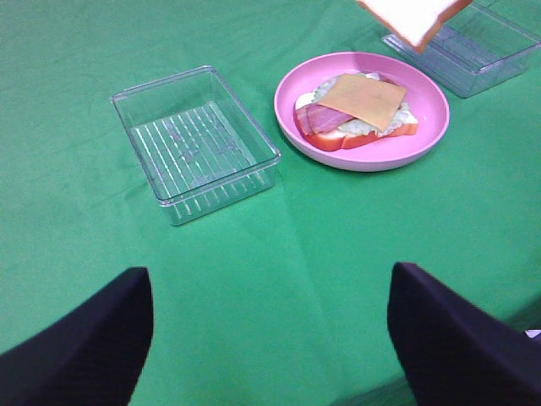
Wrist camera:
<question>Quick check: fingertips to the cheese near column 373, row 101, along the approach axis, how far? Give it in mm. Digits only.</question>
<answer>409</answer>
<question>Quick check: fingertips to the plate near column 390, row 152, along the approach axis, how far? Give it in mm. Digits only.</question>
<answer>371</answer>
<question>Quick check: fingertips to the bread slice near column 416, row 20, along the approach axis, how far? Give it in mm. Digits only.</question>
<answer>334</answer>
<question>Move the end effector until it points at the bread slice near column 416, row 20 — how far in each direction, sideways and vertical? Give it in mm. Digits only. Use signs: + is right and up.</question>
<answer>(148, 76)</answer>
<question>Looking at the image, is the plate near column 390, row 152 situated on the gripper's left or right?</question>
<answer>right</answer>
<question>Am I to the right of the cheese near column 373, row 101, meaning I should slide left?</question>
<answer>no</answer>
